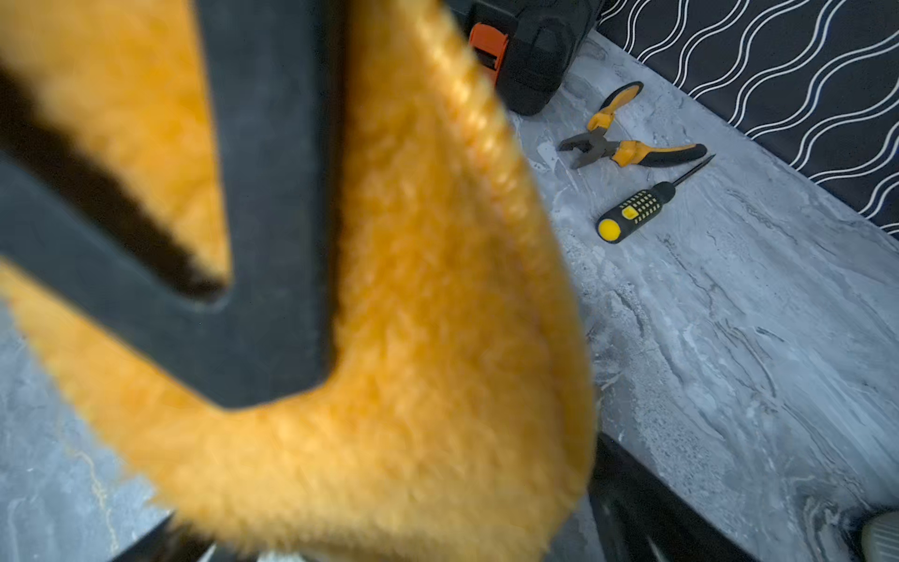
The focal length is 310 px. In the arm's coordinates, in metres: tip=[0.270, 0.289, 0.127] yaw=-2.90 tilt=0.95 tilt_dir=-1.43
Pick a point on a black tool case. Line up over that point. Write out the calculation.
Black tool case: pixel (548, 28)
Spot straight below the gripper: (411, 452)
Offset right in the picture ≈ 0.100 m
Offset up in the picture ≈ 0.310 m
Picture right, in the arm's axes = (cos(yaw), sin(yaw)) = (cos(-2.90), sin(-2.90)) = (-0.971, -0.239)
Picture up, in the arm's axes = (-sin(yaw), cos(yaw)) = (0.239, -0.971)
Move = offset right × picture right + offset up × picture up = 0.100 × (-0.971, -0.239) + 0.310 × (0.239, -0.971) = (-0.023, -0.325) m
New position = tip + move = (0.270, 0.289) + (-0.023, -0.325) = (0.247, -0.036) m
Distance to move = √((-0.023)² + (-0.325)²) = 0.326 m
Lined up before the move (within 0.02 m)? 0.326 ≥ 0.02, so no
